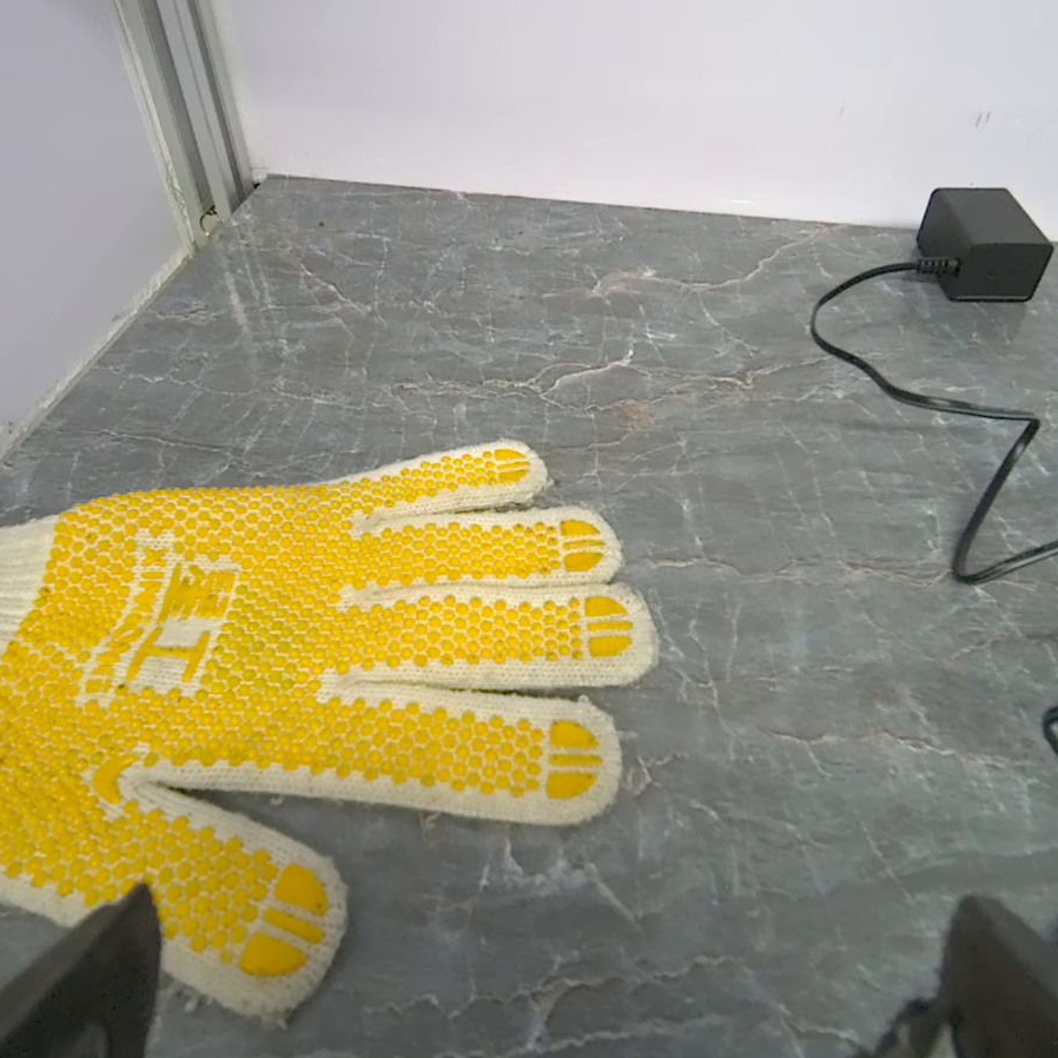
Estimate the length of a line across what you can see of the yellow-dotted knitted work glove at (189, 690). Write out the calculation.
True size: about 14.1 cm
Edges: (161, 491), (235, 1009)
Size in pixels = sqrt((235 - 161)^2 + (1009 - 491)^2) = 523 px
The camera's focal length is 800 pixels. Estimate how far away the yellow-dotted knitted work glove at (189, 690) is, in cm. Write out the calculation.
Distance from the camera = focal length * true size / size in pixels = 800 * 14.1 / 523 = 21.6 cm
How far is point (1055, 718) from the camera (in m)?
0.210
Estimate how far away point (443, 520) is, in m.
0.252
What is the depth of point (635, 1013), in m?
0.166
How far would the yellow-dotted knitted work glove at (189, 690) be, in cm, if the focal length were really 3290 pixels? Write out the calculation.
Distance from the camera = focal length * true size / size in pixels = 3290 * 14.1 / 523 = 88.7 cm
